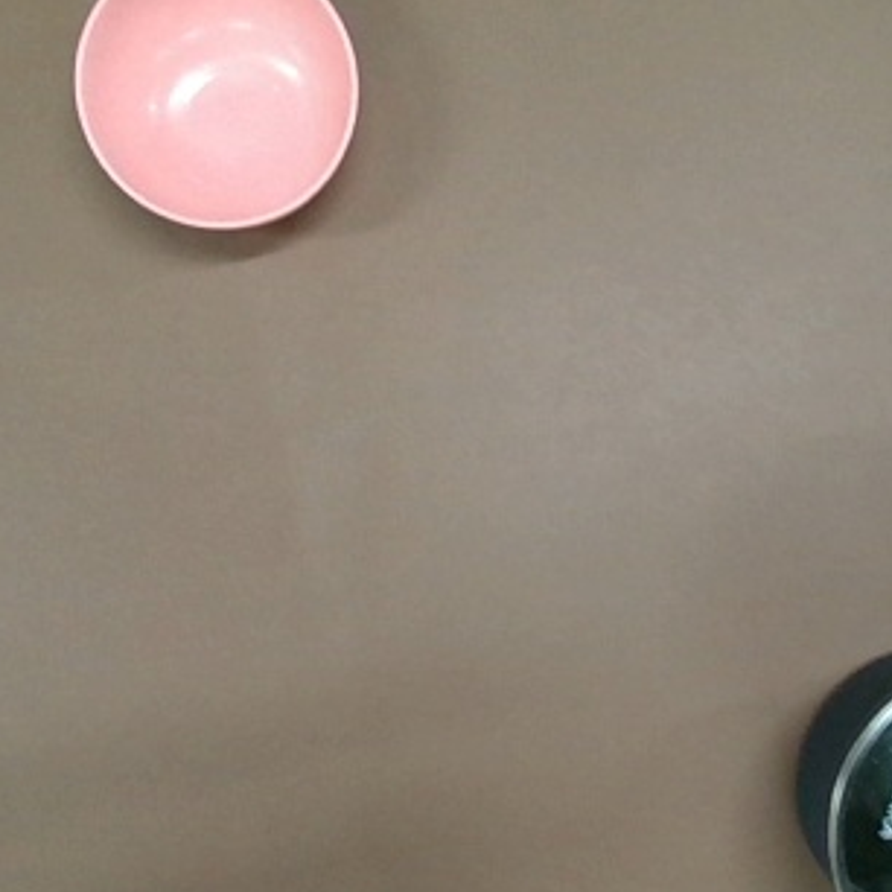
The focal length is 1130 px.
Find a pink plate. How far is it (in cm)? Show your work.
Location: (217, 59)
Endpoints: (77, 84), (357, 84)
Apparent size = 357 - 77 = 280 px
Actual size ≈ 13.9 cm
Depth = focal length · actual size / apparent size = 1130 · 13.9 / 280 = 56.1 cm
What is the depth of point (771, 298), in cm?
60.8
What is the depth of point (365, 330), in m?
0.608
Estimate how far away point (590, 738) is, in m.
0.628
